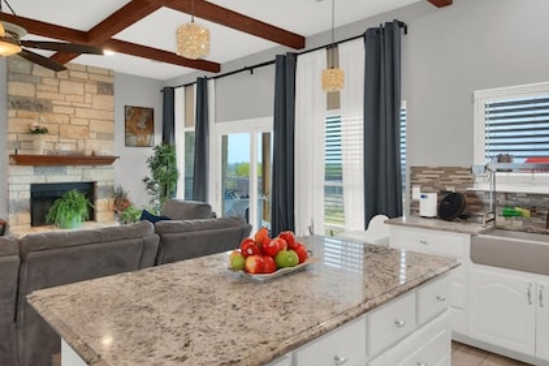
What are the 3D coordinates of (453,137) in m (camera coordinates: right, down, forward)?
(1.70, -0.44, 3.77)

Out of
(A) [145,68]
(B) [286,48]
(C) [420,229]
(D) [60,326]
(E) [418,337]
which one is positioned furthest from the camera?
(A) [145,68]

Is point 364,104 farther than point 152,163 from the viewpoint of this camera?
No

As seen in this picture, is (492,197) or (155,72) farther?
(155,72)

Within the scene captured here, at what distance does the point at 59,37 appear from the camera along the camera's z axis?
4.70 m

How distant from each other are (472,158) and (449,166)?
0.22 meters

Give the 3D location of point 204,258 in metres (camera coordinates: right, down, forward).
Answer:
(-0.37, 0.39, 2.09)

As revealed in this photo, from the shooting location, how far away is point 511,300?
2840 mm

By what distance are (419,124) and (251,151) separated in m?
2.81

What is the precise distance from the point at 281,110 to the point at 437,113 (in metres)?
2.08

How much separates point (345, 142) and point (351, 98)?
53cm

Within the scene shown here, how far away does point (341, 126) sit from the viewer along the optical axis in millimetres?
4759

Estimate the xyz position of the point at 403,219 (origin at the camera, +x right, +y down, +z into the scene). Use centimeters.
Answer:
(117, 32, 362)

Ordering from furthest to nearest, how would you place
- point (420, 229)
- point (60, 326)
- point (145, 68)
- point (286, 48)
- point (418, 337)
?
point (145, 68)
point (286, 48)
point (420, 229)
point (418, 337)
point (60, 326)

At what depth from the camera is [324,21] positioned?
14.9ft

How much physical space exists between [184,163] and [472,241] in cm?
559

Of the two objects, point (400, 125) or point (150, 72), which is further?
point (150, 72)

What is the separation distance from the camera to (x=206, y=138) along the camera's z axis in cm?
668

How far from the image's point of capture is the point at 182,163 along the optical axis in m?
7.51

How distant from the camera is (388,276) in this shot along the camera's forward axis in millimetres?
1734

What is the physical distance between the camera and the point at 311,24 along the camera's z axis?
182 inches

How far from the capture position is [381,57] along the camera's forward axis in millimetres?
4110

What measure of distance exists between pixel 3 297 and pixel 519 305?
3353mm
